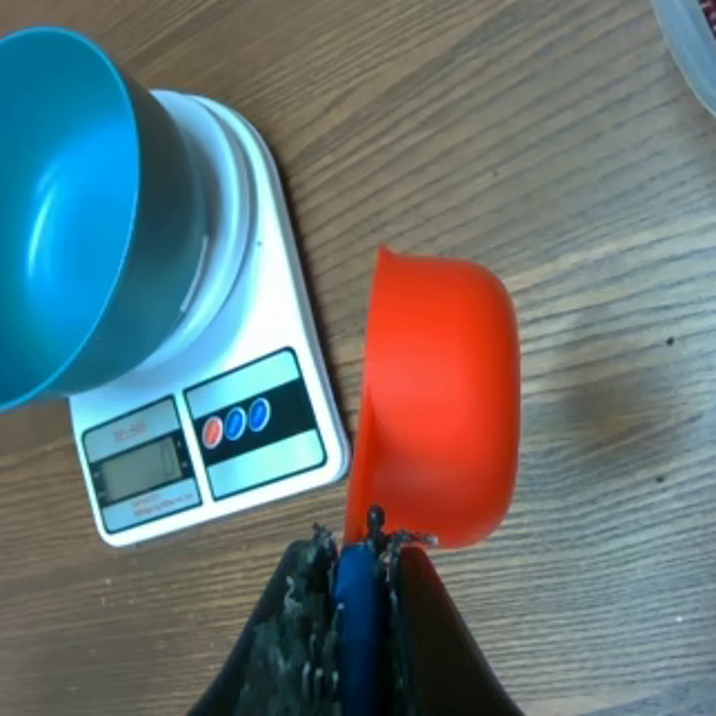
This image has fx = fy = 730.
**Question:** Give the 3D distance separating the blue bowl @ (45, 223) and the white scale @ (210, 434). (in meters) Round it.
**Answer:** 0.15 meters

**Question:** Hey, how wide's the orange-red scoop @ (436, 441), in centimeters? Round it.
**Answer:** 3 centimeters

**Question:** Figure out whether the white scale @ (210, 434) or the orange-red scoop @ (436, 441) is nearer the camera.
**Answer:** the orange-red scoop

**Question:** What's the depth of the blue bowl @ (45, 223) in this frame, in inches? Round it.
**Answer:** 15 inches

